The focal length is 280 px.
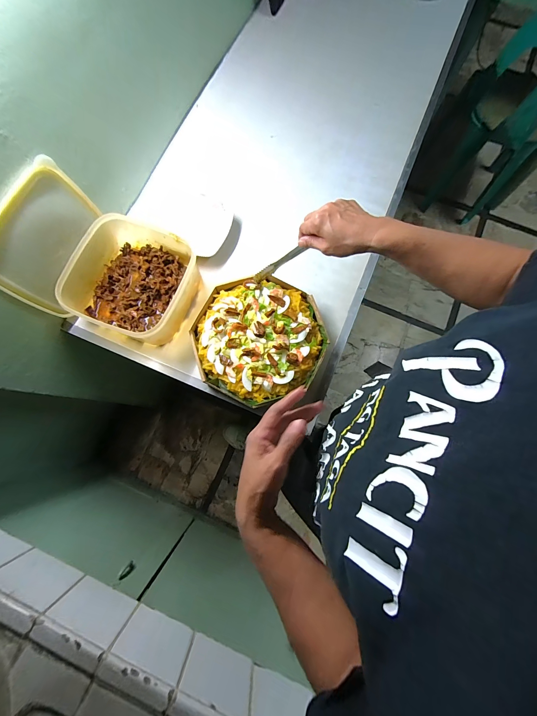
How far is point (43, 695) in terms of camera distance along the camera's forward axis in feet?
1.293

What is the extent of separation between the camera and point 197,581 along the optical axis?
0.746 meters

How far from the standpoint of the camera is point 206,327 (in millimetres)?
552

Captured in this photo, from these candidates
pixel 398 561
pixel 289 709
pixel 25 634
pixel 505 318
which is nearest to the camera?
pixel 398 561

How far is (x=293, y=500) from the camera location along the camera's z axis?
24.58 inches

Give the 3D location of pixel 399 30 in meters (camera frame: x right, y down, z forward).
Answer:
(0.412, -1.027, 0.888)

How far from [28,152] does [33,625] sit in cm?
68.6

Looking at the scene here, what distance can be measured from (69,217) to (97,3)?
0.318 meters

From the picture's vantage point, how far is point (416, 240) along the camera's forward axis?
0.355 meters

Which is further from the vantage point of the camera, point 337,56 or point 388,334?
point 388,334

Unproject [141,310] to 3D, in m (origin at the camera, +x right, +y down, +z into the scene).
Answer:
(-0.264, -0.100, 0.590)

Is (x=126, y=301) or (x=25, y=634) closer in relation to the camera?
(x=25, y=634)

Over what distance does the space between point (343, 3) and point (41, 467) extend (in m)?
1.736

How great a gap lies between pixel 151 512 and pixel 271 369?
89.2 centimetres

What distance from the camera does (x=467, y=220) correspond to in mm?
1447

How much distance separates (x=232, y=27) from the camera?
764 mm

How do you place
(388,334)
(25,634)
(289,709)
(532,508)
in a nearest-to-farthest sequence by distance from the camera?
(532,508) → (25,634) → (289,709) → (388,334)

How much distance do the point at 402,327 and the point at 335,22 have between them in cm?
110.6

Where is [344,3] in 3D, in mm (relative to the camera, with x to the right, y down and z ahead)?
(235, -1091, 873)

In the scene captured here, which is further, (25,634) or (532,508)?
(25,634)

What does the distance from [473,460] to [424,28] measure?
135.7 centimetres

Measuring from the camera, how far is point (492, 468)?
16.0 cm

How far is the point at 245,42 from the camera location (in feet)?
2.645
